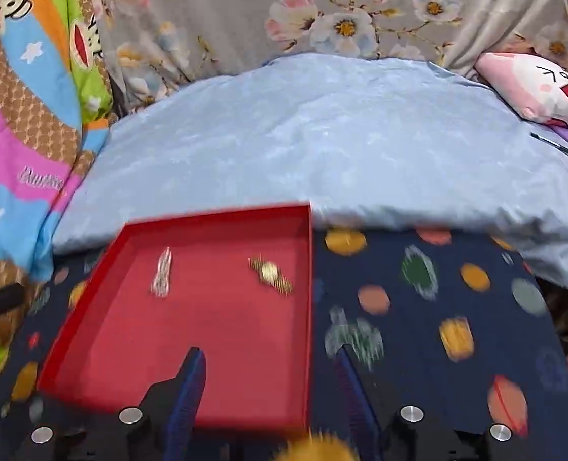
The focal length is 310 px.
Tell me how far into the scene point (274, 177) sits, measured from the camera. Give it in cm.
43.2 cm
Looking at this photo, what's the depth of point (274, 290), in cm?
31.5 cm
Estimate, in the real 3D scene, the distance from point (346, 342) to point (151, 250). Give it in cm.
27.6 cm
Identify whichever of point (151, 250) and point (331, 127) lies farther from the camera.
point (331, 127)
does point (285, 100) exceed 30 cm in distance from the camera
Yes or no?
yes
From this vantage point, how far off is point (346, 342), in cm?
25.6 cm
